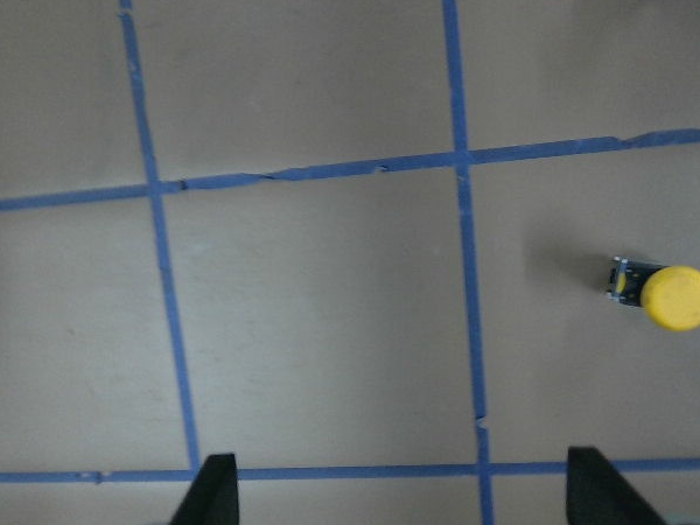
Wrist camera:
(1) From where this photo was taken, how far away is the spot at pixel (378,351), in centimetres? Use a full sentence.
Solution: The spot at pixel (378,351) is at a depth of 42.2 cm.
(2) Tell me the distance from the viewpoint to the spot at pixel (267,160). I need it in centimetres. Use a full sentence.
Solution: Looking through the camera, the spot at pixel (267,160) is about 41.4 cm away.
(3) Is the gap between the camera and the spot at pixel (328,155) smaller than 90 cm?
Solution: Yes.
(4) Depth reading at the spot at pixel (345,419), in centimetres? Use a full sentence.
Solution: From the lens, the spot at pixel (345,419) is about 43.4 cm away.
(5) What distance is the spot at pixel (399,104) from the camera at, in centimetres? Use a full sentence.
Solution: In this image, the depth of the spot at pixel (399,104) is roughly 39.3 cm.
